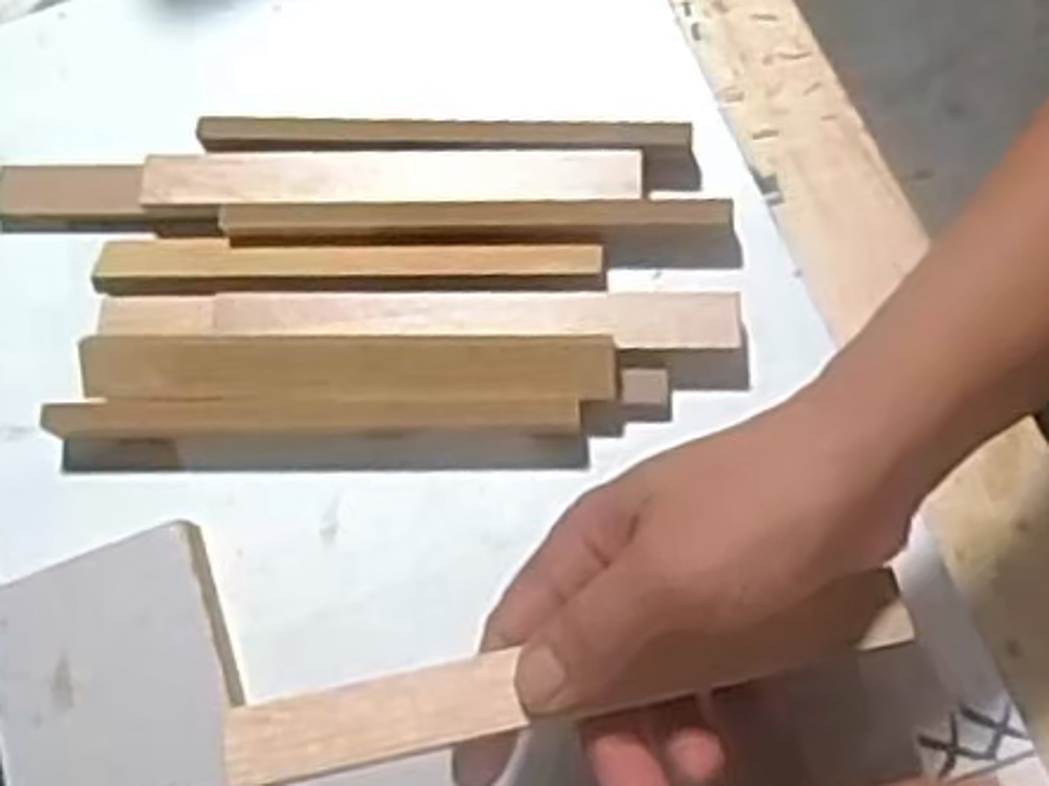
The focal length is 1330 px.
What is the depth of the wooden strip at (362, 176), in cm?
48.5
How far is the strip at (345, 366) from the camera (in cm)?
45.3
